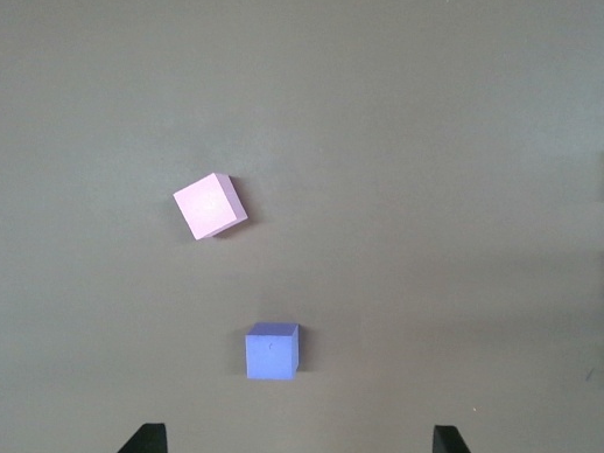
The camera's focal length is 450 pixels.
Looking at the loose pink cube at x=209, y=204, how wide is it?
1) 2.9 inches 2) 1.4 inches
1
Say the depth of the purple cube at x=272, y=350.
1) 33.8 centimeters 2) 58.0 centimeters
2
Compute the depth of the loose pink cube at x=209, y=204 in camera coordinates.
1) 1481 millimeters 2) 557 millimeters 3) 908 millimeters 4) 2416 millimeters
2
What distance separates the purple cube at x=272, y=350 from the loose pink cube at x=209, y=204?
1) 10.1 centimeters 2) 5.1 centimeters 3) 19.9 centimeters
3
